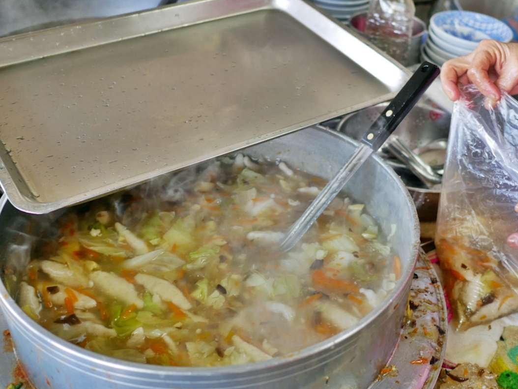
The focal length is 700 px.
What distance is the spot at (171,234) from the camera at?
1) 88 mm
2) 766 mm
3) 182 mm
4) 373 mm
2) 766 mm
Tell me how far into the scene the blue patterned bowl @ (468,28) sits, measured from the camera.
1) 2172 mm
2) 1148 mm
2) 1148 mm
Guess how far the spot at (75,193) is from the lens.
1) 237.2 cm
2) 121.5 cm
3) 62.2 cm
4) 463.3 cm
3) 62.2 cm
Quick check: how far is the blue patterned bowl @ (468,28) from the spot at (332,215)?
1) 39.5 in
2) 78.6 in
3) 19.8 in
3) 19.8 in
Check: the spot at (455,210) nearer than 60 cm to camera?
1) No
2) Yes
1) No
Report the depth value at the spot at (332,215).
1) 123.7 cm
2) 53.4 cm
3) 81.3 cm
3) 81.3 cm
